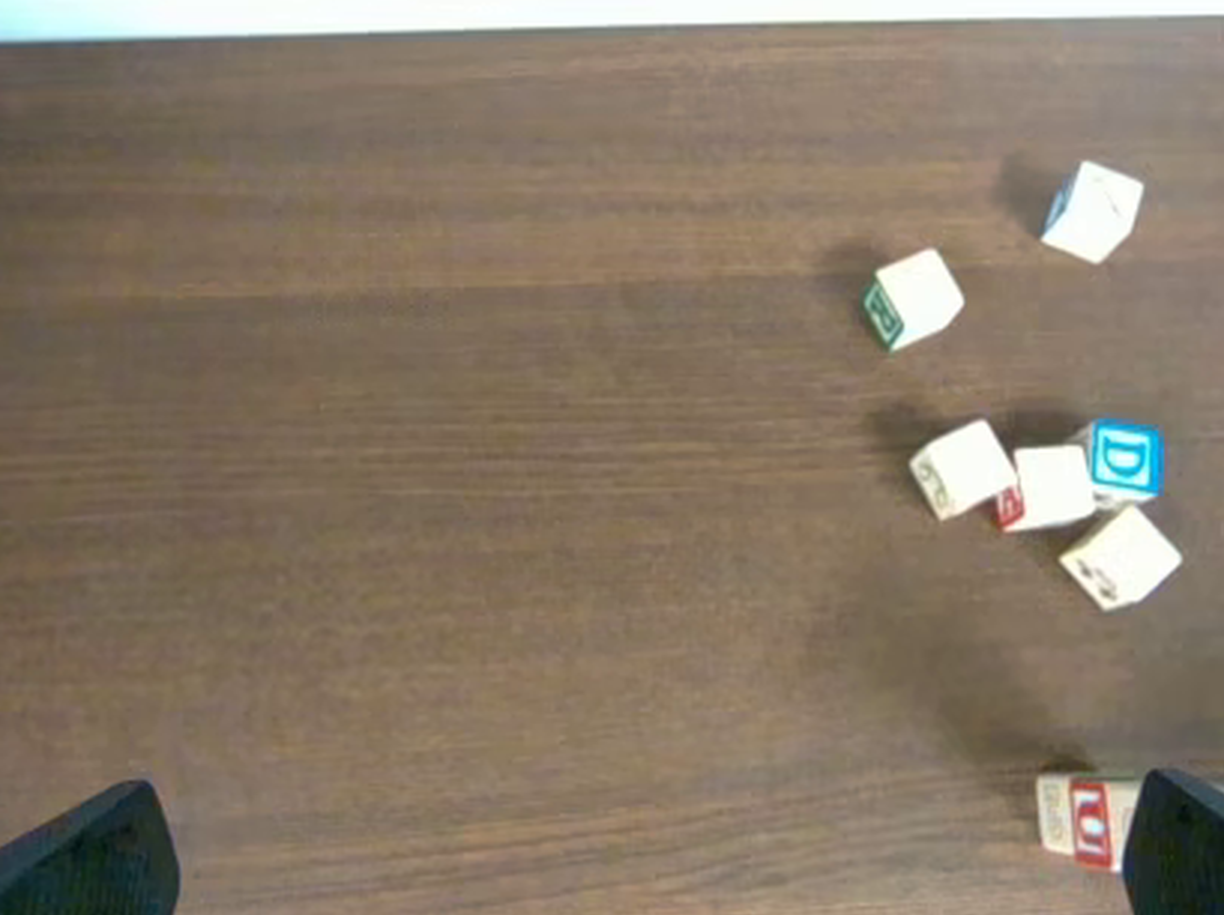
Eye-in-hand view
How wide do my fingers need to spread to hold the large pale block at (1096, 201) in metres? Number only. 0.037
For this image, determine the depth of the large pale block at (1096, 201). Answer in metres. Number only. 0.454
